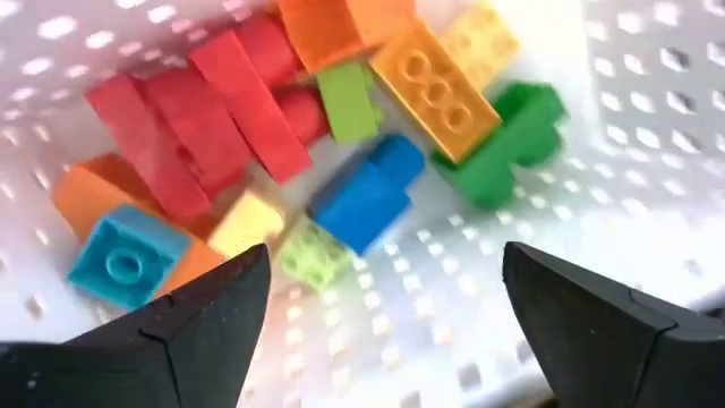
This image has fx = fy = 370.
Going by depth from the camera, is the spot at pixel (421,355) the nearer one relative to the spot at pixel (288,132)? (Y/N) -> Y.
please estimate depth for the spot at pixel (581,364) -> 7.6 cm, roughly.
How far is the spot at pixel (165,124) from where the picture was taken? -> The camera is 15.6 cm from the spot at pixel (165,124).
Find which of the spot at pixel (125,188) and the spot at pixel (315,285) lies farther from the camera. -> The farther one is the spot at pixel (315,285).
